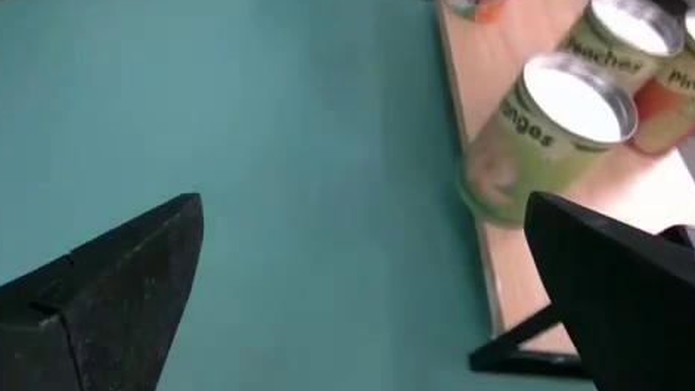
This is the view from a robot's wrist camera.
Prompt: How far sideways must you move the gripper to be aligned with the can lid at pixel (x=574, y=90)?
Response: 0.132 meters right, roughly.

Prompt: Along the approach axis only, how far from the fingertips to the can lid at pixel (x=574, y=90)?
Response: Around 0.173 meters to go.

